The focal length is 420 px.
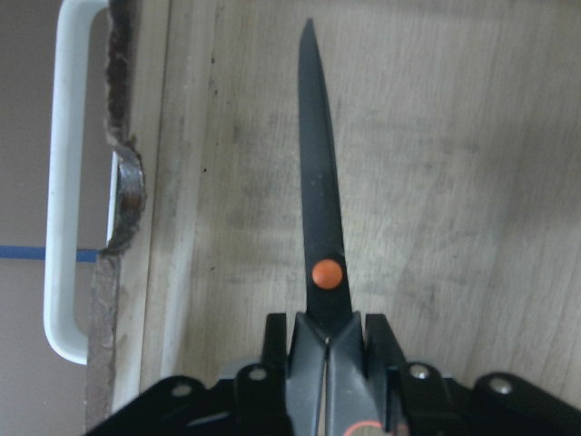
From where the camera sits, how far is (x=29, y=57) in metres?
0.30

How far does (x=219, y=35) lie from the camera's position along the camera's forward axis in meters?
0.20

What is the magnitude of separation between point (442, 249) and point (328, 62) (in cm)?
10.9

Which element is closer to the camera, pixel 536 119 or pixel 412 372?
pixel 412 372

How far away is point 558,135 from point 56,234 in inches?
9.38

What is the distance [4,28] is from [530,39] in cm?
34.0

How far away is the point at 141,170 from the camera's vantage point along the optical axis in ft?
0.51

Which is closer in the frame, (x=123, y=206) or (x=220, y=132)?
(x=123, y=206)

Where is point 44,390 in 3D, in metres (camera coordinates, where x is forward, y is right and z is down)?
(0.333, -0.199, 0.138)

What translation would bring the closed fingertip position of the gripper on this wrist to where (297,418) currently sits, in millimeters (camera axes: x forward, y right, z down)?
(-16, -11, 11)

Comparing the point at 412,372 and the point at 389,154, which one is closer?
the point at 412,372

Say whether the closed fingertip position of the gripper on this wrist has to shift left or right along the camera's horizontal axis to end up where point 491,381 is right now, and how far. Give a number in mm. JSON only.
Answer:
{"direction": "right", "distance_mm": 39}

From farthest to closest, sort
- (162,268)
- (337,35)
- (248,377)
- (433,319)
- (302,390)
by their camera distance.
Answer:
(433,319), (337,35), (162,268), (302,390), (248,377)

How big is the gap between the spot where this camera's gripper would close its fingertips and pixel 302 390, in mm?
20

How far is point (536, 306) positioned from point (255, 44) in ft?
0.64

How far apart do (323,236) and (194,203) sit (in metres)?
0.09

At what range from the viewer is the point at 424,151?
20.6cm

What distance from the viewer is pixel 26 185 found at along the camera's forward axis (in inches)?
12.33

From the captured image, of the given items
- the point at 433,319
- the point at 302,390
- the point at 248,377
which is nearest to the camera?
the point at 248,377

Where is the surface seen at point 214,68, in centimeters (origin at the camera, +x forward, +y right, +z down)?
(20.0, -3.8, -7.1)

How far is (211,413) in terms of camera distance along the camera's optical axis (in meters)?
0.11

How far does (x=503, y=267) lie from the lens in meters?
0.22

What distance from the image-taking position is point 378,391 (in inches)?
5.30

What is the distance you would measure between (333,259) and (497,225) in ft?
0.39

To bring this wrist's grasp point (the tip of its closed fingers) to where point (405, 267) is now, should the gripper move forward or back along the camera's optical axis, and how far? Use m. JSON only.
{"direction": "forward", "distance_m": 0.055}

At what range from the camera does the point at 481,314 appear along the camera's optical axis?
221 mm

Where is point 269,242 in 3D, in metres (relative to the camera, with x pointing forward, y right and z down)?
(0.213, -0.013, 0.013)
